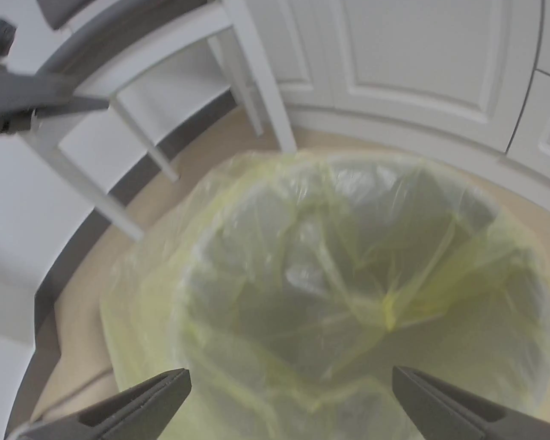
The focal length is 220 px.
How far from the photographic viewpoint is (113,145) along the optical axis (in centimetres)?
69.8

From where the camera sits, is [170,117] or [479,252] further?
[170,117]

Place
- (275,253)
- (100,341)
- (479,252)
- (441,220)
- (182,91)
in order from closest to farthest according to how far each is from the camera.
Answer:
(479,252), (441,220), (275,253), (100,341), (182,91)

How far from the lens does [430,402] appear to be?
0.154ft

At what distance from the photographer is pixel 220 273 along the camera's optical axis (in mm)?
165

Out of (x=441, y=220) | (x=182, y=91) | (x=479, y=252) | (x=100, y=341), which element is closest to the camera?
(x=479, y=252)

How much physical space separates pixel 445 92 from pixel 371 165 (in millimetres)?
353

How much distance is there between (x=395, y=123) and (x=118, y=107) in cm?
70.6

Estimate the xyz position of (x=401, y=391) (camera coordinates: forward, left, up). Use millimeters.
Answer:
(66, -54, -71)

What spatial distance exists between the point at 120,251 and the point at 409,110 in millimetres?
865

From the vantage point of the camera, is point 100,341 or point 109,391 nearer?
point 109,391

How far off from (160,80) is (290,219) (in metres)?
0.88

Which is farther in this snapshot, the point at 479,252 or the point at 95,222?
the point at 95,222

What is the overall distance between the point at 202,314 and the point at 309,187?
12.9 centimetres

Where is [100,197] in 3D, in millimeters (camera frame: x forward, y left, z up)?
(327, 298, 50)

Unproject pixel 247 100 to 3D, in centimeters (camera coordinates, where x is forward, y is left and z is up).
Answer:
(64.8, 8.5, 36.5)

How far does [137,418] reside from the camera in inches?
1.69

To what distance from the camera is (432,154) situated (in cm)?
44.2

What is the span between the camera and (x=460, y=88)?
29.6 centimetres

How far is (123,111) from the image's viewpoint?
53.3cm

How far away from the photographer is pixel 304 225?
0.685 ft

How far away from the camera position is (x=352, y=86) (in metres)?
0.46

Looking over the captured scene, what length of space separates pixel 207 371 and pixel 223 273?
75 mm
